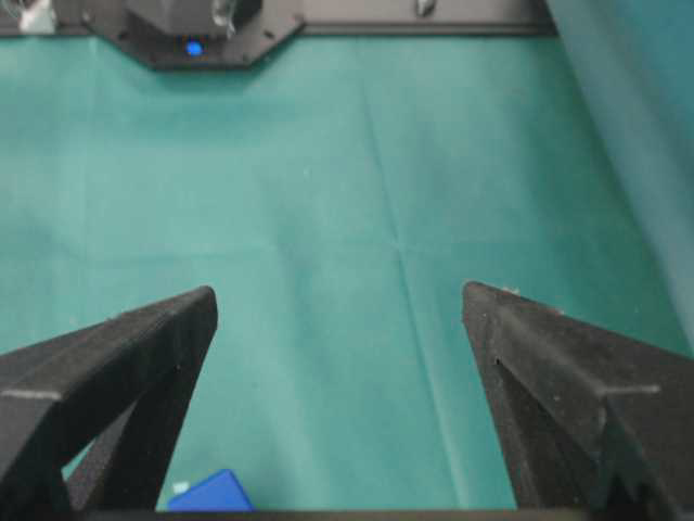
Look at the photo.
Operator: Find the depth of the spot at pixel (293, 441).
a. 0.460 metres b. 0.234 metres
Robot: a
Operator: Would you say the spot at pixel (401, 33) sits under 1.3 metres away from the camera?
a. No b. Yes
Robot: b
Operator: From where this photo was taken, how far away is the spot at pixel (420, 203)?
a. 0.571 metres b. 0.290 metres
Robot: a
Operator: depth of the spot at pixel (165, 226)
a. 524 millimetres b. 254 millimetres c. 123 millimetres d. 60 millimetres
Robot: a
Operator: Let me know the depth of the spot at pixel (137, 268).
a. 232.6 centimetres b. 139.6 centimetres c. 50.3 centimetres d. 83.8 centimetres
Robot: c
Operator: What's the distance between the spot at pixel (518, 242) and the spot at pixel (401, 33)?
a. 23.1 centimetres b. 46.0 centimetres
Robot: a
